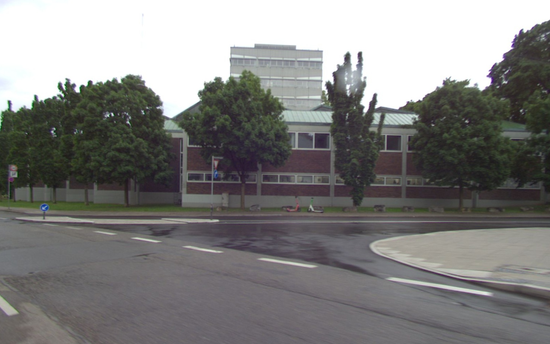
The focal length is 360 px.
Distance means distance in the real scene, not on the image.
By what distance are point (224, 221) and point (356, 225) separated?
9818 millimetres

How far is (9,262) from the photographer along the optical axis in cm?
945

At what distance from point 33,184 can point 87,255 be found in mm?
53425

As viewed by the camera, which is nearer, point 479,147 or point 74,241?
point 74,241

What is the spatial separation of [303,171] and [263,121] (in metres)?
7.56

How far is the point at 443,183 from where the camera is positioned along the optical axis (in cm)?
2981

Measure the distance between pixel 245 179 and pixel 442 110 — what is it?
16.7 m

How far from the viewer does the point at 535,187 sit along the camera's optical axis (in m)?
36.3

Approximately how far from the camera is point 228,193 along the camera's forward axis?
34.1 m

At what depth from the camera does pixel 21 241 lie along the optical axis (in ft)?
45.0

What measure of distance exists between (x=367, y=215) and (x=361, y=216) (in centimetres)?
84

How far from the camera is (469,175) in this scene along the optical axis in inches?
1127

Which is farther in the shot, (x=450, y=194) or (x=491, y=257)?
(x=450, y=194)

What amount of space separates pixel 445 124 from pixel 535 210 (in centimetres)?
1049

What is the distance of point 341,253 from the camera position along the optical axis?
10950mm

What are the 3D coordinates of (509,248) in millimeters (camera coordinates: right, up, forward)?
(7258, -2317, 11129)

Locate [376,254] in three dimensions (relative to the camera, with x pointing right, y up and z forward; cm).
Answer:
(307, -242, 1080)

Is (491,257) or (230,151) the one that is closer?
(491,257)

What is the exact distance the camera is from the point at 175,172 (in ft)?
134

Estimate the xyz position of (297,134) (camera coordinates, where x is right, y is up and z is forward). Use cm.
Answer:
(213, 351, 3481)

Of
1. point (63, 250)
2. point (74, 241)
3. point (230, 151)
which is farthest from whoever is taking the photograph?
point (230, 151)

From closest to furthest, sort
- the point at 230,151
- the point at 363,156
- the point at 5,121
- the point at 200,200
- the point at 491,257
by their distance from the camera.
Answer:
the point at 491,257, the point at 230,151, the point at 363,156, the point at 200,200, the point at 5,121

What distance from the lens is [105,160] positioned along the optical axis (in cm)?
3065
